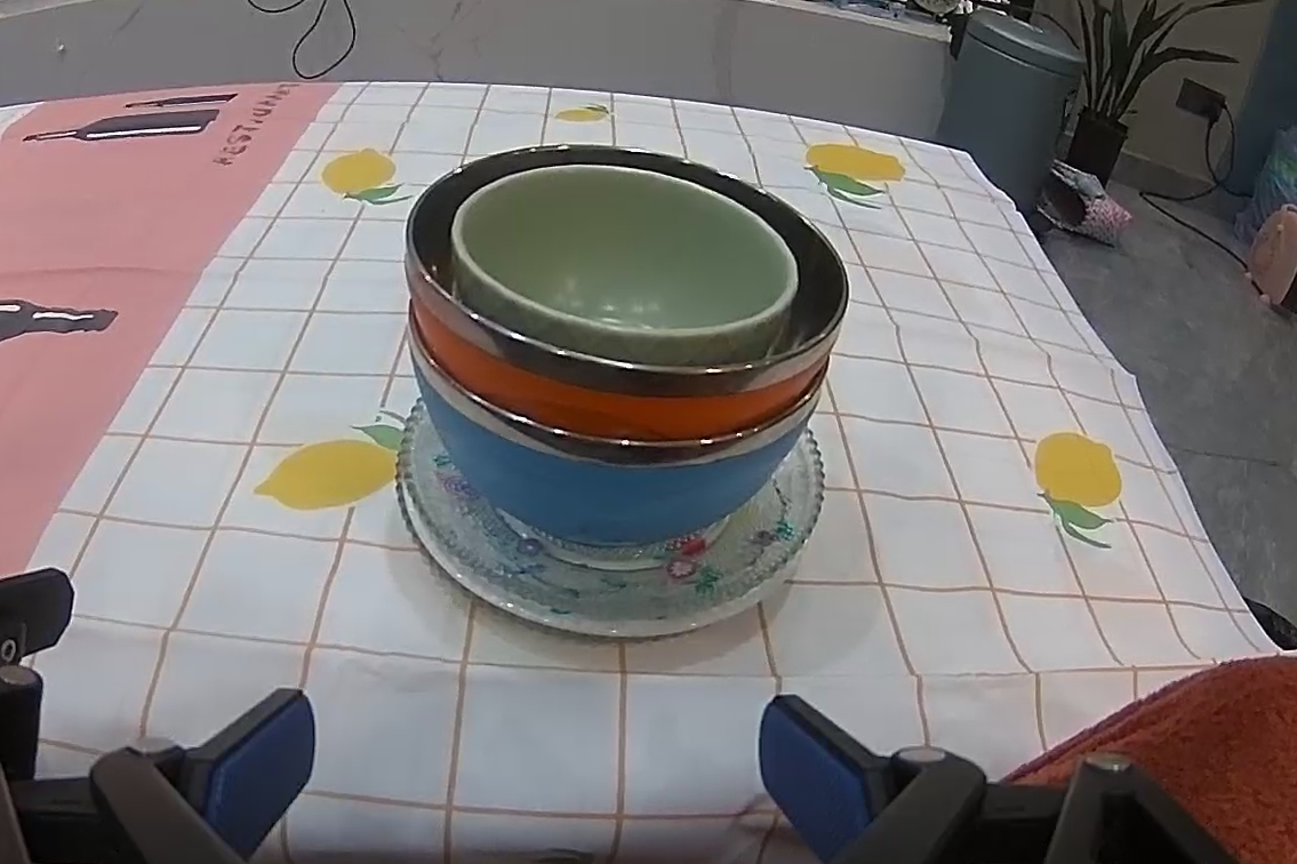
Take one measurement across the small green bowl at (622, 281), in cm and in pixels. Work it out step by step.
Real size ≈ 9.5 cm
Edge pixels: (450, 243), (797, 287)
Size in pixels = √((797 − 450)² + (287 − 243)²) = 350 px
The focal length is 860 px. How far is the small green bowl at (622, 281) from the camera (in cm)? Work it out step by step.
Distance from the camera = focal length × real size ÷ size in pixels = 860 × 9.5 ÷ 350 = 23.3 cm
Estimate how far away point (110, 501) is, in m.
0.31
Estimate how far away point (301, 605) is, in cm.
28.1
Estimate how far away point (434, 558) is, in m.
0.28
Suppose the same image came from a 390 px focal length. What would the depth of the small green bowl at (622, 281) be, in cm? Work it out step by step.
Distance from the camera = focal length × real size ÷ size in pixels = 390 × 9.5 ÷ 350 = 10.6 cm
